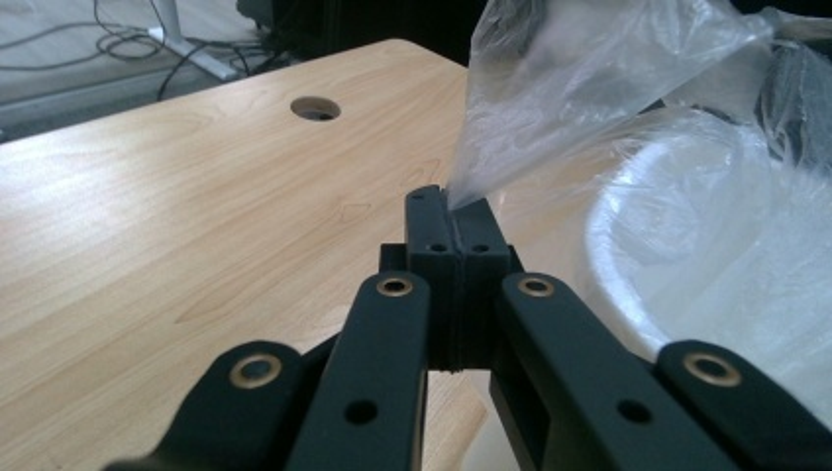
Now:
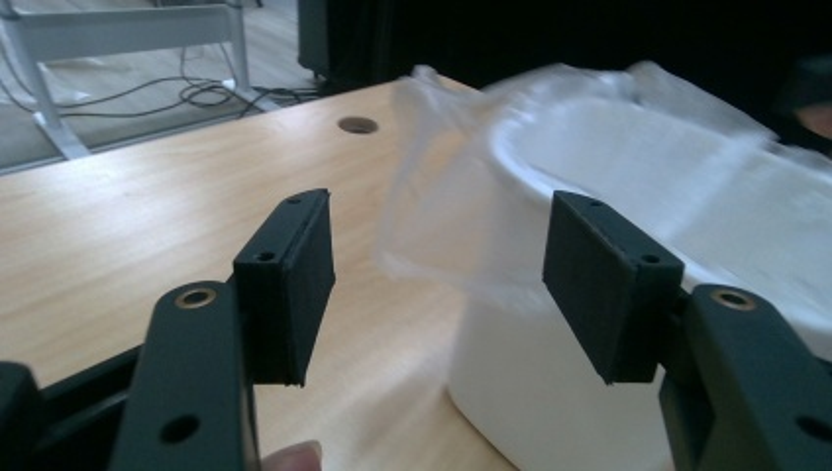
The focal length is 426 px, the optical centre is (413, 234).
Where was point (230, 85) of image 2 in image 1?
[158, 35]
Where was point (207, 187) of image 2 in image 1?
[121, 205]
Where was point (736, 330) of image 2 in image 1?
on the gripper
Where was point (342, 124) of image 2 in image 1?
[295, 107]
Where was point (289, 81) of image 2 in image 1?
[227, 31]
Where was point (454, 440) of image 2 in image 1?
out of view
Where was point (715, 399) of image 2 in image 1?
on the gripper
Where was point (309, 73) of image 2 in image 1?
[250, 22]
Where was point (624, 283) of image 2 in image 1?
on the gripper
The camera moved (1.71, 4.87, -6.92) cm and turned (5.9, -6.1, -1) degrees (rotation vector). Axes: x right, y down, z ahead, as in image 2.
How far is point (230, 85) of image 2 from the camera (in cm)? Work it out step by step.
Match in image 1: (158, 35)
Lens distortion: small
Without the rotation = (158, 35) rotated by (-5.9, 6.1, 1) degrees = (227, 91)
Shift in y = 91 - 85 = 6 px, too small to triangulate
Estimated depth ≈ 194.9 cm
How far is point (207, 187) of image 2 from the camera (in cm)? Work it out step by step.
Match in image 1: (121, 205)
Lens distortion: small
Without the rotation = (121, 205) rotated by (-5.9, 6.1, 1) degrees = (184, 245)
Shift in y = 245 - 187 = 58 px
Pixels from centre = 245 - 234 = 11 px
Depth = (focal length * move down - pixels from centre * move ahead) / shift = (426 * 4.87 - 11 * (-6.92)) / 58 = (2074.62 - (-76.12)) / 58 = 2150.74 / 58 = 37.1 cm
